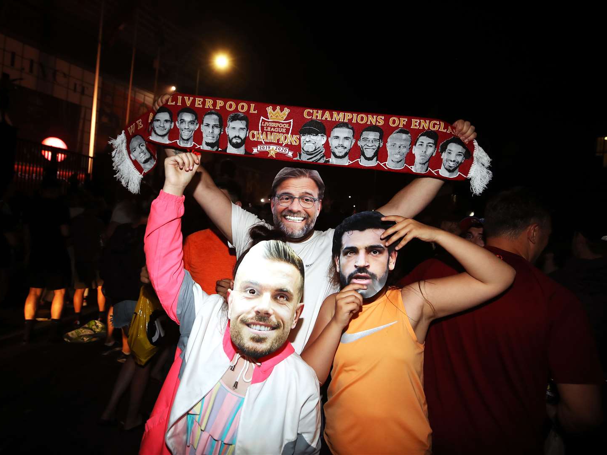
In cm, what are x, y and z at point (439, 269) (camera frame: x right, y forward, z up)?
(72, 230, -22)

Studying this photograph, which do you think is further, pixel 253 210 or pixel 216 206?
pixel 253 210

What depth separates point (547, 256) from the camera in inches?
199

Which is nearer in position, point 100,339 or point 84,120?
point 100,339

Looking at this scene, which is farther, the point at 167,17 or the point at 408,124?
the point at 167,17

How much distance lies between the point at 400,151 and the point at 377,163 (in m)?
0.14

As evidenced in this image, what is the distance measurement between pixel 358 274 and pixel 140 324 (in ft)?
7.24

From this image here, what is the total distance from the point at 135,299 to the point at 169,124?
7.41ft

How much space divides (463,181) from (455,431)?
1.37m

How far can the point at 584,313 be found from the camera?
200 cm

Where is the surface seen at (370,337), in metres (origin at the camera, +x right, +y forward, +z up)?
(0.28, 1.81, -0.46)

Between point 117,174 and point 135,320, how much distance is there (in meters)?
1.42

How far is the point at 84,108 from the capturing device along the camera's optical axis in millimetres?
17973

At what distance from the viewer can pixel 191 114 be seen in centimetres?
235

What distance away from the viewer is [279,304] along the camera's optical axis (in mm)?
1560

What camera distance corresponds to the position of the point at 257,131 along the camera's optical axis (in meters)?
2.33

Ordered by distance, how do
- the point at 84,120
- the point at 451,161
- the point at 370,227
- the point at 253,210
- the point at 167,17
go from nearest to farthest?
the point at 370,227 → the point at 451,161 → the point at 253,210 → the point at 84,120 → the point at 167,17

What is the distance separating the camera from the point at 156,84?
2009 centimetres

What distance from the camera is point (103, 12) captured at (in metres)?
17.1

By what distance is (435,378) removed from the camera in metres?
2.12

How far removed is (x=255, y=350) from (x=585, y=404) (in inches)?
59.3

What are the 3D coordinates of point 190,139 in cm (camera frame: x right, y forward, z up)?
(-62, 234, 48)

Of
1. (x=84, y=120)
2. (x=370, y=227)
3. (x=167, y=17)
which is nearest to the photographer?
(x=370, y=227)
